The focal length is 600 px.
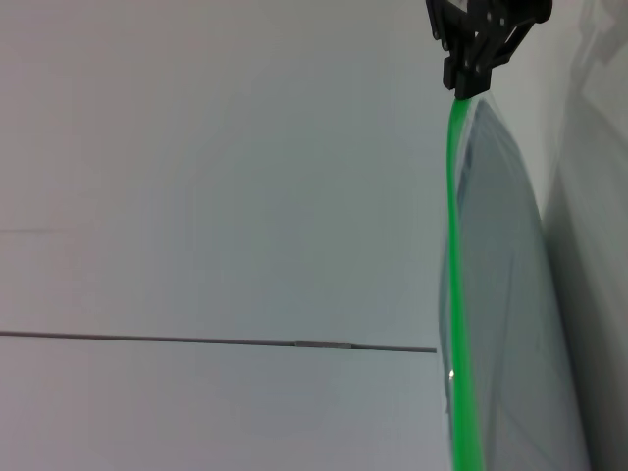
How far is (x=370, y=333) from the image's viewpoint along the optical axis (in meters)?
0.47

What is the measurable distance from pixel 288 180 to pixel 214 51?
121 millimetres

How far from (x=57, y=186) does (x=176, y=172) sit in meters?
0.09

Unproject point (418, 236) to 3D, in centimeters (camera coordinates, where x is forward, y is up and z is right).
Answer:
(47.5, 0.1, 8.8)

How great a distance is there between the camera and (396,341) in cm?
46.8

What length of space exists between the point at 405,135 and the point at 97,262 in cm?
26.2

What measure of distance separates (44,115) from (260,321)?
237 mm

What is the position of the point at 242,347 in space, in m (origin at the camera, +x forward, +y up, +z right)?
(0.462, -0.085, -0.050)

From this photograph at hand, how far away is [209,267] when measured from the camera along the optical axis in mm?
467

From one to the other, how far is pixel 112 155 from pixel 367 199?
204 mm

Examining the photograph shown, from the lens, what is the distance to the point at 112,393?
1.479 feet

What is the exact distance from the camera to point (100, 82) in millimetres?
481

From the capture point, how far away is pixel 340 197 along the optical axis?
472 mm

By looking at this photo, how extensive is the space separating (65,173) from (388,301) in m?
0.27

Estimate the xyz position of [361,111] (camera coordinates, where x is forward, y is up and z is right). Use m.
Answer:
(0.478, 0.101, 0.043)

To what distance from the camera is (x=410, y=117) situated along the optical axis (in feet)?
1.57

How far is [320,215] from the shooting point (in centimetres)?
47.1

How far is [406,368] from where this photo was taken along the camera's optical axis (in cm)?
46.8
